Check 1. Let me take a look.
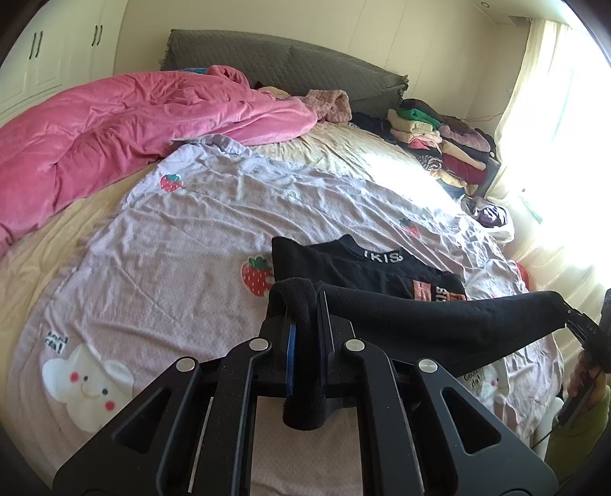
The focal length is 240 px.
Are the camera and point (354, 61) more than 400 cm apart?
No
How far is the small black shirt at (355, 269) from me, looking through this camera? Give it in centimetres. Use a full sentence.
The small black shirt at (355, 269) lies at roughly 35.0 cm from the camera.
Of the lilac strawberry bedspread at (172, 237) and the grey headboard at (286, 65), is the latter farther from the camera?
Yes
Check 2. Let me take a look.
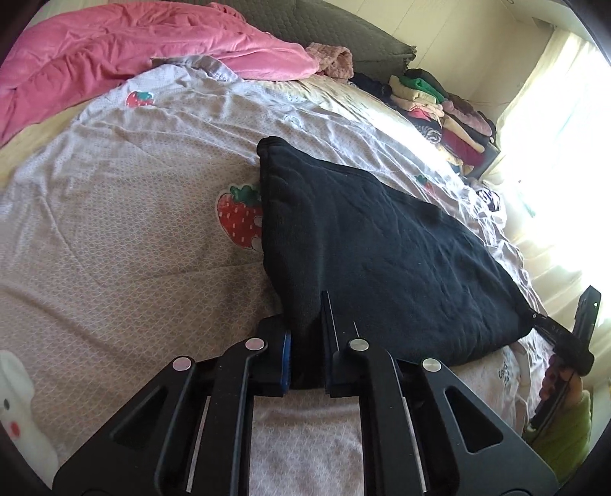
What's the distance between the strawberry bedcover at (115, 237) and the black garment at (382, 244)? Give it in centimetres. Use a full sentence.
Taking depth into account, the strawberry bedcover at (115, 237) and the black garment at (382, 244) are 22.4 cm apart.
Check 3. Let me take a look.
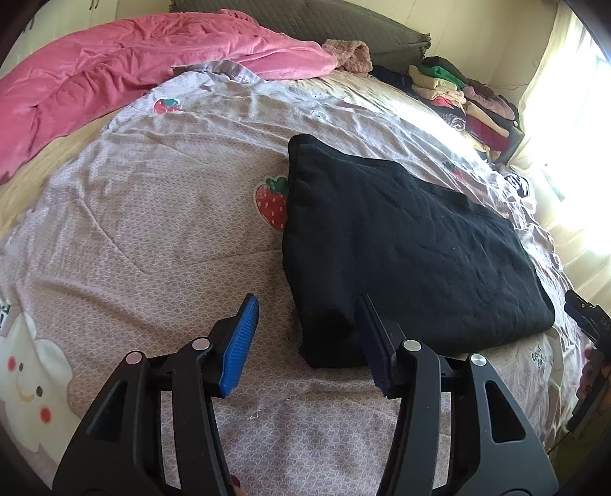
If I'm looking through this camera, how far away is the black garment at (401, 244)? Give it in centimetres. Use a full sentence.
Measured from the camera, the black garment at (401, 244) is 17.5 cm away.
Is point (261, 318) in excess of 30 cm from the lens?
No
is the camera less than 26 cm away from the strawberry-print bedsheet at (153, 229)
Yes
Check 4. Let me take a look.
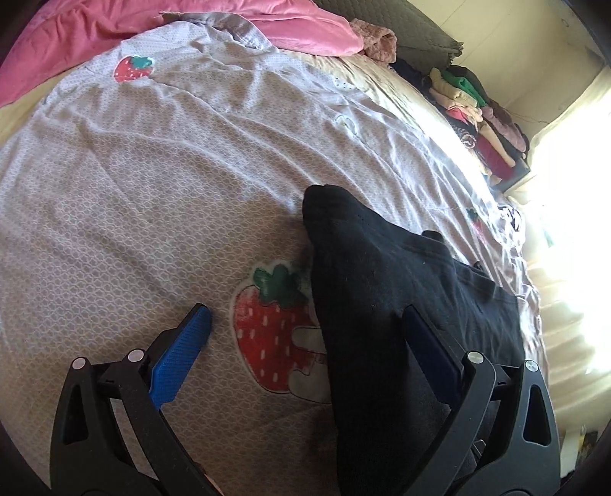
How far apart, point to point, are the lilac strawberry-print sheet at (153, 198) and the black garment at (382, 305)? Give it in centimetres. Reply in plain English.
Straight-line distance, the lilac strawberry-print sheet at (153, 198) to the black garment at (382, 305): 13.6 cm.
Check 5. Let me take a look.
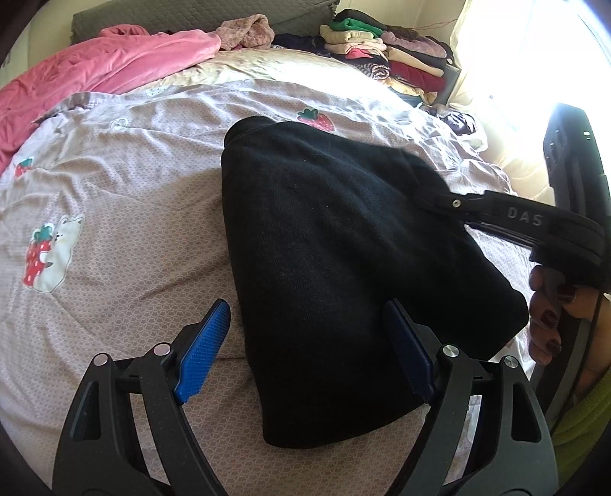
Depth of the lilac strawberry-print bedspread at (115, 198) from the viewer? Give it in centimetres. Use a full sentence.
From the lens, the lilac strawberry-print bedspread at (115, 198) is about 17.0 cm away.
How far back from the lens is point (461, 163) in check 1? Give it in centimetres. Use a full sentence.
The distance from the camera to point (461, 163) in check 1 is 153.5 cm.
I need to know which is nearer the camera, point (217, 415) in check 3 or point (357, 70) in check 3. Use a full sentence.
In the depth comparison of point (217, 415) in check 3 and point (357, 70) in check 3, the closer one is point (217, 415) in check 3.
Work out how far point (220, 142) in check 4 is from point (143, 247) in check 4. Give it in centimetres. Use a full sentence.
The vector from point (220, 142) in check 4 to point (143, 247) in check 4 has a length of 9.7 cm.
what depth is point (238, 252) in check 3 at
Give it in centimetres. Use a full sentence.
Seen from the camera, point (238, 252) in check 3 lies at a depth of 16.6 cm.
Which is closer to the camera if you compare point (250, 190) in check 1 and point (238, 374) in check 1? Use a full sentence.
Out of point (250, 190) in check 1 and point (238, 374) in check 1, closest to the camera is point (238, 374) in check 1.
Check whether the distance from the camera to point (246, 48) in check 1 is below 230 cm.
Yes
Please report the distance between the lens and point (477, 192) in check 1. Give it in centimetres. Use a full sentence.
Point (477, 192) in check 1 has a depth from the camera of 159.5 cm.
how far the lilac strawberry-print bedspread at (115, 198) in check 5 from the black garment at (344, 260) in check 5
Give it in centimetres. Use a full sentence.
The Euclidean distance from the lilac strawberry-print bedspread at (115, 198) in check 5 to the black garment at (344, 260) in check 5 measures 21.6 cm.
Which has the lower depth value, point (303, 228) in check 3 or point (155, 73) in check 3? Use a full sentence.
Between point (303, 228) in check 3 and point (155, 73) in check 3, the one closer to the camera is point (303, 228) in check 3.
